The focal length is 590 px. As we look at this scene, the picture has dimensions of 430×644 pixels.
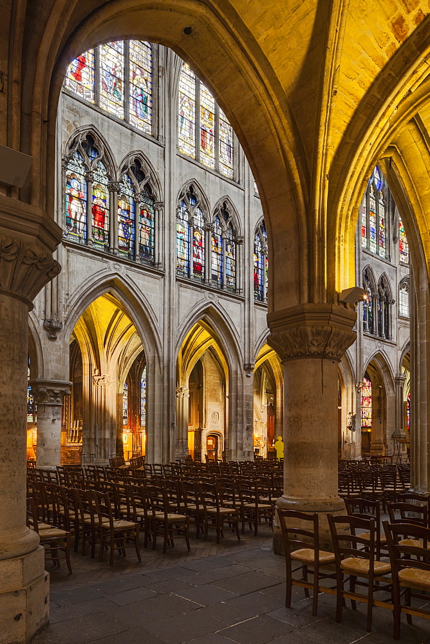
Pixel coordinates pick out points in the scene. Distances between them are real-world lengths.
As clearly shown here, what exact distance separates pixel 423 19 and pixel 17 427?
7.67m

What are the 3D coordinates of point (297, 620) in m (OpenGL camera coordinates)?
(0.75, -2.69, -5.28)

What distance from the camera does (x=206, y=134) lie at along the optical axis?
87.6ft

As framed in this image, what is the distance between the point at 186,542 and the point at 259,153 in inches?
234

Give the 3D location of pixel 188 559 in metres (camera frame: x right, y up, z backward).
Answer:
(-0.36, -3.18, -7.82)

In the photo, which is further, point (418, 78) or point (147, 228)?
point (147, 228)

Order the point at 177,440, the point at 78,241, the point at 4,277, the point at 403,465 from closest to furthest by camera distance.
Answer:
the point at 4,277, the point at 78,241, the point at 403,465, the point at 177,440

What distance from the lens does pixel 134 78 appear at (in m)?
23.6

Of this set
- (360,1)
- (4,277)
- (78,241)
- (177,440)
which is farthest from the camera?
(177,440)

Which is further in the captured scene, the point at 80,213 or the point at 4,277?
the point at 80,213

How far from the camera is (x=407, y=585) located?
4934 millimetres

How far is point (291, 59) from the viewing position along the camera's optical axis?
840 centimetres

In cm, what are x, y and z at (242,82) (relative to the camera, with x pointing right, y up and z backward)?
(39, 344, -839)

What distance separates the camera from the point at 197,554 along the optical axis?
8.23 metres

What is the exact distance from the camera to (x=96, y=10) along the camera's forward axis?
6.50m

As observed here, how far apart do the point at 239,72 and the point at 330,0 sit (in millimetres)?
1502

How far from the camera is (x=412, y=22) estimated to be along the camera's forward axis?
8.30 m

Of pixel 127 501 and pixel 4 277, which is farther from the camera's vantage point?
pixel 127 501

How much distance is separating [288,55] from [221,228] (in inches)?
732

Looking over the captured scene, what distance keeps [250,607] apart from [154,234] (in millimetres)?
19174

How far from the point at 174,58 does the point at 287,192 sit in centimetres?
1834

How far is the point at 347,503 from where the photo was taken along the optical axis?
6.93 meters

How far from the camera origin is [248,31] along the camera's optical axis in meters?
8.05
